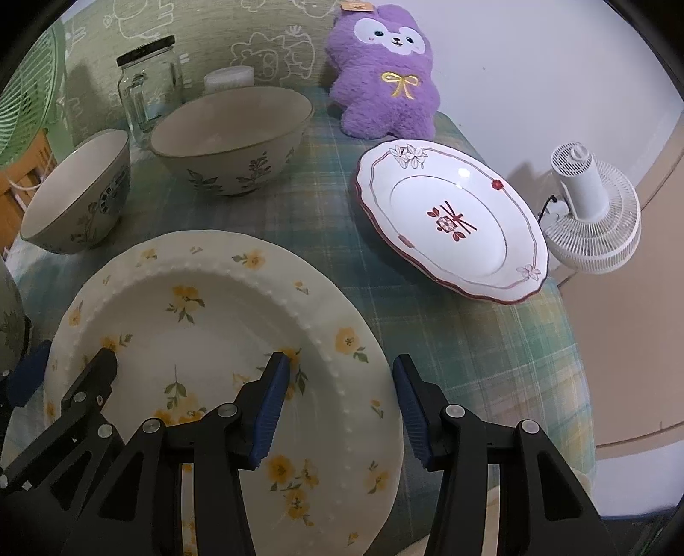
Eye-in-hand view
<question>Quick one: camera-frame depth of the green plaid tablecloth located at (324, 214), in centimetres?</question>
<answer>Approximately 19.9 cm.</answer>
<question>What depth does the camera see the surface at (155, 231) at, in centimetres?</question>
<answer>Approximately 17.4 cm.</answer>
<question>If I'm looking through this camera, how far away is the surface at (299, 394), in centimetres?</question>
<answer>Approximately 11.9 cm.</answer>
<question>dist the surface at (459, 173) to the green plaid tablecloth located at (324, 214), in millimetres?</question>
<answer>Approximately 148 mm.</answer>
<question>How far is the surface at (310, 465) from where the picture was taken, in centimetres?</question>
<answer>Approximately 10.1 cm.</answer>
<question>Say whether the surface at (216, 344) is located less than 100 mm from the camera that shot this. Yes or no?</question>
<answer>No.</answer>
